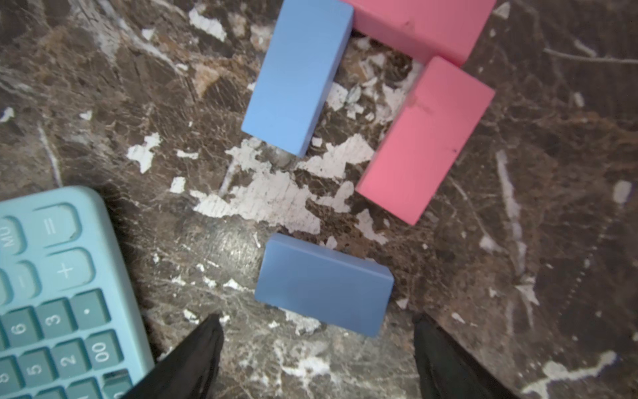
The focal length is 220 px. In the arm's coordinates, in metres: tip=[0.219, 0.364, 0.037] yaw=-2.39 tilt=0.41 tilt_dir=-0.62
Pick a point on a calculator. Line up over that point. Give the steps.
Calculator: at (74, 342)
Spot straight below the gripper: (319, 315)
Offset right in the image: about -0.130 m
Offset up in the image: about -0.024 m
Image right, in the arm's axes = (cos(yaw), sin(yaw)) = (cos(-2.39), sin(-2.39)) = (-0.731, -0.683)
Image up, in the arm's axes = (-sin(yaw), cos(yaw)) = (0.683, -0.731)
Move = offset right * image right + offset up * image up = -0.130 * (-0.731, -0.683) + (-0.024) * (0.683, -0.731) = (0.079, 0.106) m
Target = tip + move = (0.219, 0.364) + (0.079, 0.106) = (0.298, 0.470) m
Distance to move = sqrt(0.079^2 + 0.106^2) = 0.132 m
Lined up to begin with (within 0.02 m)? 0.132 >= 0.02, so no
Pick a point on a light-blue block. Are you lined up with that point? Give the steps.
Light-blue block: at (313, 28)
Spot straight below the gripper: (319, 315)
Offset right in the image: about -0.003 m
Offset up in the image: about 0.115 m
Image right, in the arm's axes = (cos(yaw), sin(yaw)) = (cos(-2.39), sin(-2.39)) = (-0.731, -0.683)
Image up, in the arm's axes = (-sin(yaw), cos(yaw)) = (0.683, -0.731)
Move = offset right * image right + offset up * image up = -0.003 * (-0.731, -0.683) + 0.115 * (0.683, -0.731) = (0.081, -0.082) m
Target = tip + move = (0.219, 0.364) + (0.081, -0.082) = (0.300, 0.282) m
Distance to move = sqrt(0.081^2 + (-0.082)^2) = 0.115 m
Lined up (within 0.02 m)? 0.115 >= 0.02, so no
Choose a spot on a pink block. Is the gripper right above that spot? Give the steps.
Pink block: at (448, 100)
Spot straight below the gripper: (319, 315)
Offset right in the image: about 0.052 m
Offset up in the image: about 0.088 m
Image right, in the arm's axes = (cos(yaw), sin(yaw)) = (cos(-2.39), sin(-2.39)) = (-0.731, -0.683)
Image up, in the arm's axes = (-sin(yaw), cos(yaw)) = (0.683, -0.731)
Move = offset right * image right + offset up * image up = 0.052 * (-0.731, -0.683) + 0.088 * (0.683, -0.731) = (0.022, -0.100) m
Target = tip + move = (0.219, 0.364) + (0.022, -0.100) = (0.241, 0.264) m
Distance to move = sqrt(0.022^2 + (-0.100)^2) = 0.102 m
Lined up (within 0.02 m)? 0.102 >= 0.02, so no
